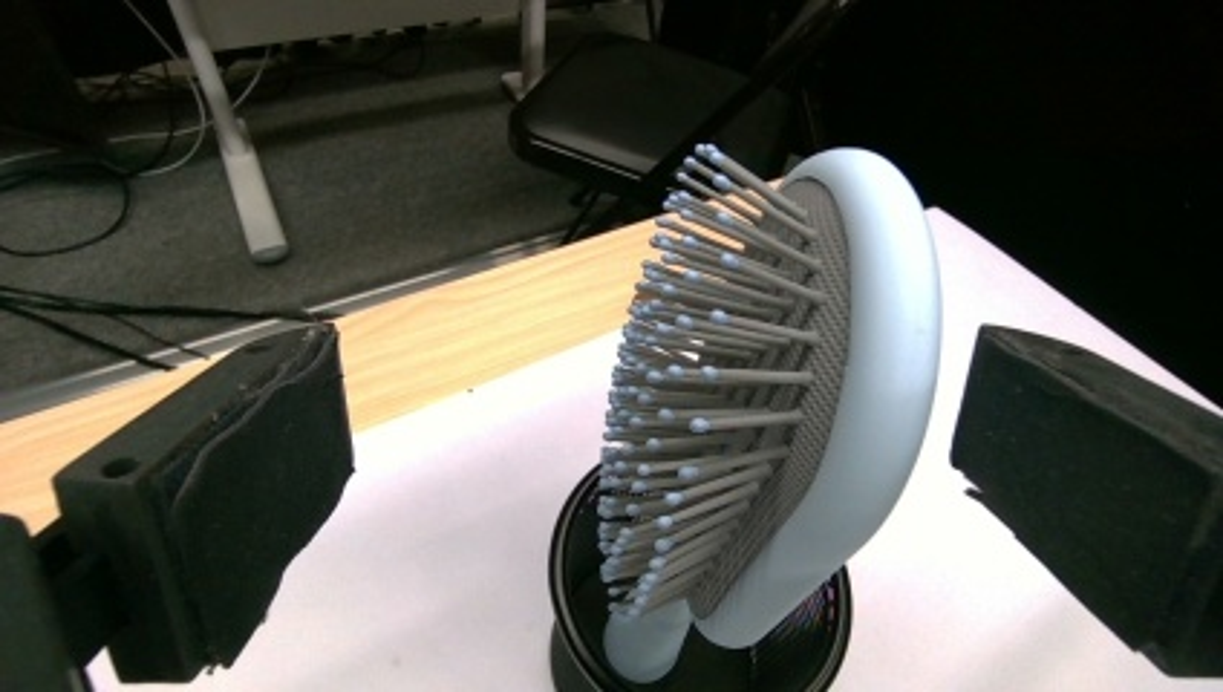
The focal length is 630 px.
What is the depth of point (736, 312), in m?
0.10
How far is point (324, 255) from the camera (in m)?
1.27
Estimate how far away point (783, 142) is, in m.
1.05
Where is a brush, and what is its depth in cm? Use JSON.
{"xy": [771, 396], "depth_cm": 9.7}
